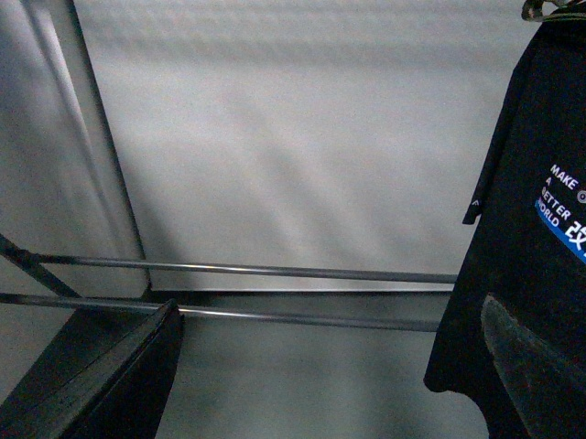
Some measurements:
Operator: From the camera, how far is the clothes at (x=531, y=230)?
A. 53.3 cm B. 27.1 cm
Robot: A
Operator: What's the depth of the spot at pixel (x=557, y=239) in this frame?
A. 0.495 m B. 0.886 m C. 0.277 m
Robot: A
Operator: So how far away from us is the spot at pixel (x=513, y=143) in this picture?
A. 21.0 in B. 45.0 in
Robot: A
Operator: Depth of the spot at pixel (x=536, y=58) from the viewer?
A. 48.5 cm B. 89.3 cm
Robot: A
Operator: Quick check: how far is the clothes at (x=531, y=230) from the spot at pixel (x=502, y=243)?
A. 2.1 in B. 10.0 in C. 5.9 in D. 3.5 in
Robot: A
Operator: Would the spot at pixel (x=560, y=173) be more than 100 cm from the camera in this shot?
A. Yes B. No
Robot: B
